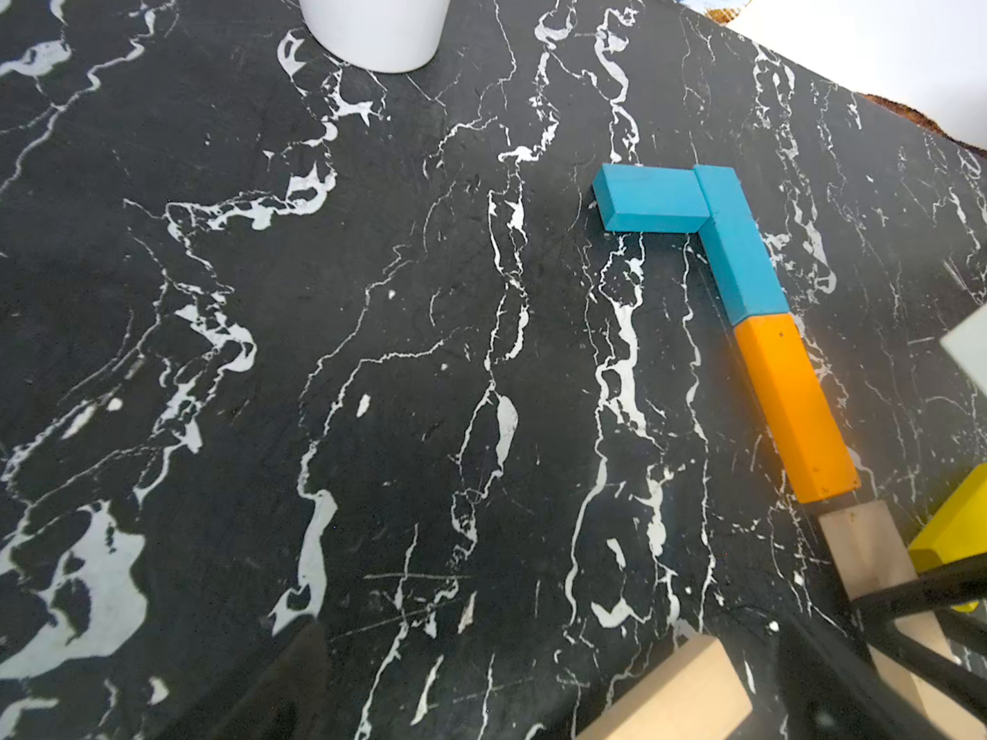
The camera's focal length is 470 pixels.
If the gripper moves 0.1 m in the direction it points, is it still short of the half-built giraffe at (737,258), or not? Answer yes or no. Yes.
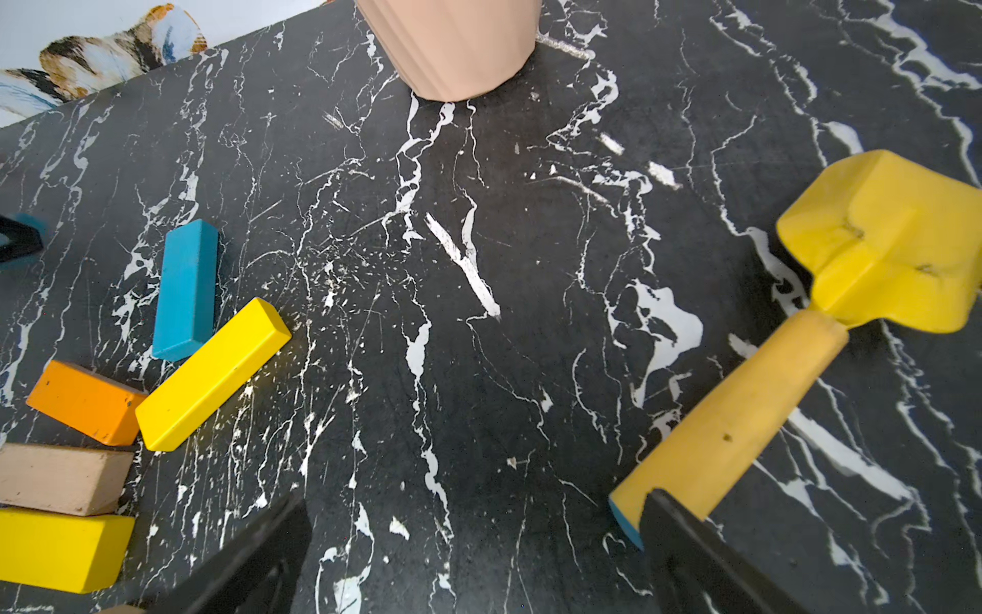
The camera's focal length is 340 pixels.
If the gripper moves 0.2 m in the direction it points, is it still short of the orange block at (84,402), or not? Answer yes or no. No.
